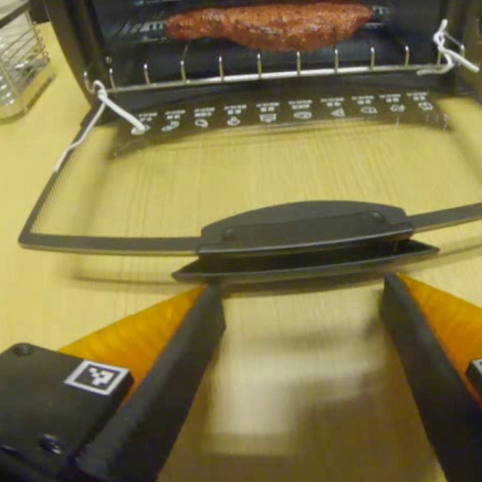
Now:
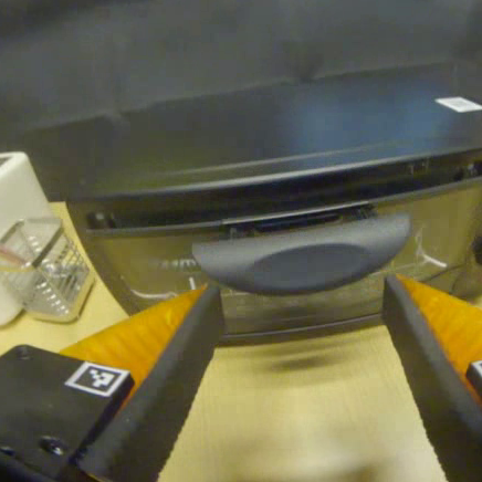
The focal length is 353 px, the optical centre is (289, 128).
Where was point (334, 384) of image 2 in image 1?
[305, 167]
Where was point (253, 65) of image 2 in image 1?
out of view
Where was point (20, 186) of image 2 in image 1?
out of view
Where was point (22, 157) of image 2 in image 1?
out of view
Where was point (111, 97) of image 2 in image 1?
out of view
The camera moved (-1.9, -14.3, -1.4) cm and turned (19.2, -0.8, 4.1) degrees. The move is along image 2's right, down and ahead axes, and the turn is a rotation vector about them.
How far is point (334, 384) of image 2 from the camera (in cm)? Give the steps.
Match in image 1: (305, 167)
Lens distortion: too large to triangulate
Depth by eye ≈ 22.3 cm
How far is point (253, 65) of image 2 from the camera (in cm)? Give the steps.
Match in image 1: out of view, so can't triangulate
Depth by eye ≈ 57.8 cm
